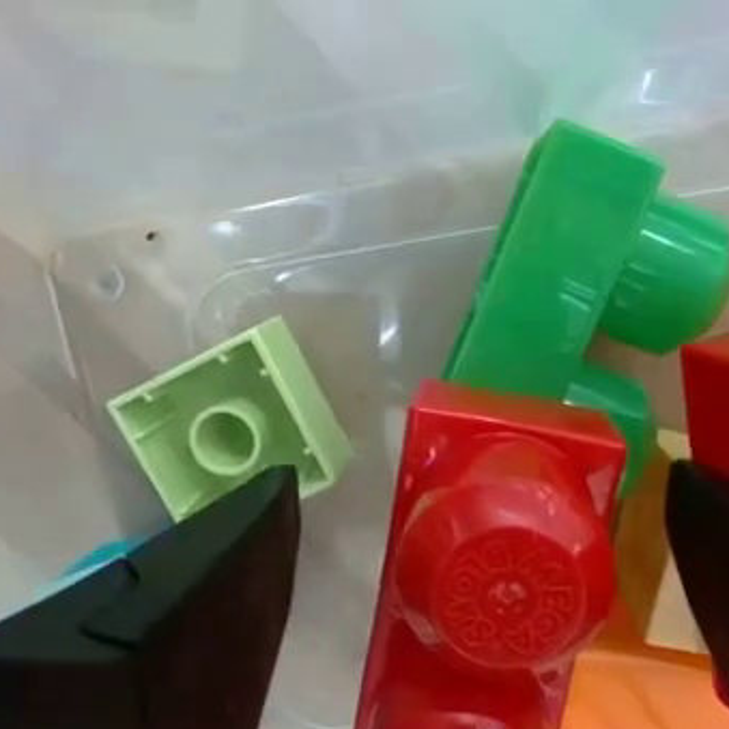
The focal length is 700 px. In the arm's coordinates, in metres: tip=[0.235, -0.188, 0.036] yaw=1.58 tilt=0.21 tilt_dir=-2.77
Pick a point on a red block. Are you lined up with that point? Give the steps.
Red block: pixel (480, 581)
Spot straight below the gripper: (499, 505)
Offset right in the image ≈ -0.003 m
Offset up in the image ≈ 0.001 m
Image right, in the arm's axes = (cos(yaw), sin(yaw)) = (cos(1.58), sin(1.58)) = (-0.009, 1.000)
Image up, in the arm's axes = (-sin(yaw), cos(yaw)) = (-1.000, -0.009)
Move = offset right × image right + offset up × image up = -0.003 × (-0.009, 1.000) + 0.001 × (-1.000, -0.009) = (-0.001, -0.003) m
Target = tip + move = (0.235, -0.188) + (-0.001, -0.003) = (0.234, -0.191) m
Length of the move = √((-0.001)² + (-0.003)²) = 0.003 m
Lined up (within 0.02 m)? 0.003 < 0.02, so yes
